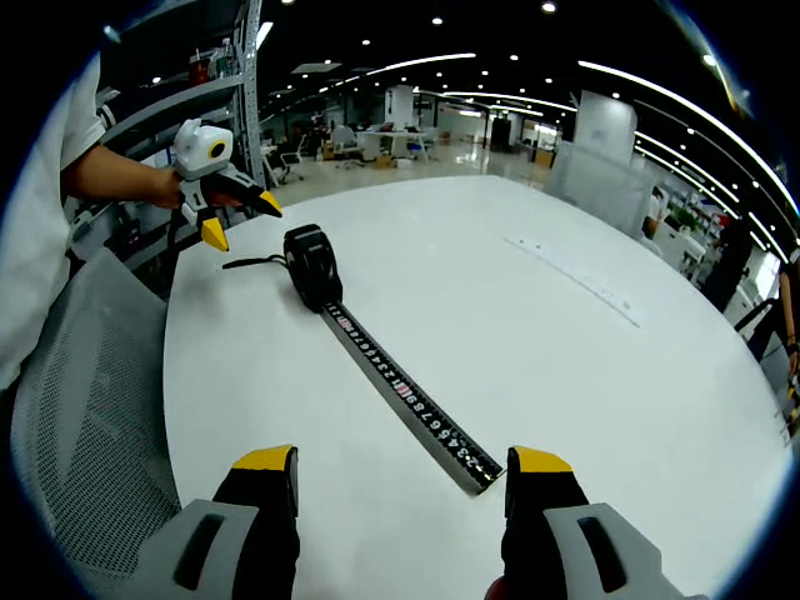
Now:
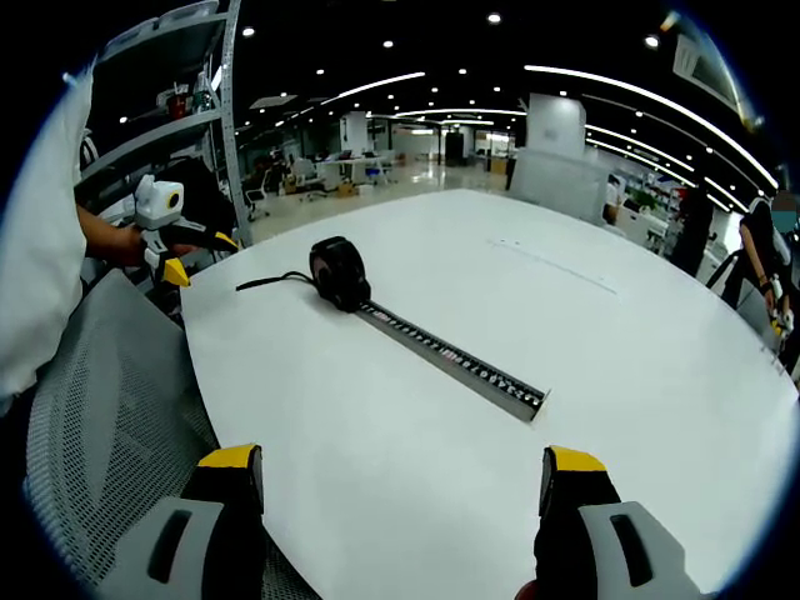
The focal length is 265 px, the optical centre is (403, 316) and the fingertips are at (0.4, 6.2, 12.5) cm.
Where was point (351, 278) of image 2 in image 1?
[318, 274]
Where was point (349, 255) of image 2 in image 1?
[316, 249]
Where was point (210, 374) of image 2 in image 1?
[175, 358]
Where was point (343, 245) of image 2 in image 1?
[312, 236]
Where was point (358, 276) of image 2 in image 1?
[325, 273]
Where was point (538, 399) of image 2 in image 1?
[491, 474]
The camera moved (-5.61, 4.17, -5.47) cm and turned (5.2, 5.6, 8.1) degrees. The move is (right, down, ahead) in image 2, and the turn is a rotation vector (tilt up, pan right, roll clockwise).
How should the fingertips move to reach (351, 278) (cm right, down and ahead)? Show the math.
Same point in image 1: (318, 274)
Lens distortion: small
Without the rotation = (318, 274) rotated by (-5.2, -5.6, -8.1) degrees = (286, 312)
Shift in x = 286 - 351 = -65 px
Pixels from centre = 286 - 403 = -117 px
Depth = (focal length · move right - pixels from centre · move ahead) / shift = (265 · (-5.61) - (-117) · (-5.47)) / (-65) = (-1486.65 - 639.99) / (-65) = -2126.64 / (-65) = 32.7 cm
Right of the camera ≈ -6.6 cm
Down from the camera ≈ -4.8 cm
Offset = (right, down, depth) - fingertips = (-6.6, -4.8, 32.7) - (0.4, 6.2, 12.5) = (-7.0, -11.0, 20.2) cm
Between the fingers? no
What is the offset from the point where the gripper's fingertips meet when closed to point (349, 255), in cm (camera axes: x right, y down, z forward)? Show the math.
Same point in image 1: (316, 249)
Lens distortion: small
Without the rotation = (316, 249) rotated by (-5.2, -5.6, -8.1) degrees = (281, 287)
Shift in x = 281 - 349 = -68 px
Pixels from centre = 281 - 403 = -122 px
Depth = (focal length · move right - pixels from centre · move ahead) / shift = (265 · (-5.61) - (-122) · (-5.47)) / (-68) = (-1486.65 - 667.34) / (-68) = -2153.99 / (-68) = 31.7 cm
Right of the camera ≈ -6.8 cm
Down from the camera ≈ -7.6 cm
Offset = (right, down, depth) - fingertips = (-6.8, -7.6, 31.7) - (0.4, 6.2, 12.5) = (-7.2, -13.8, 19.2) cm
Between the fingers? no
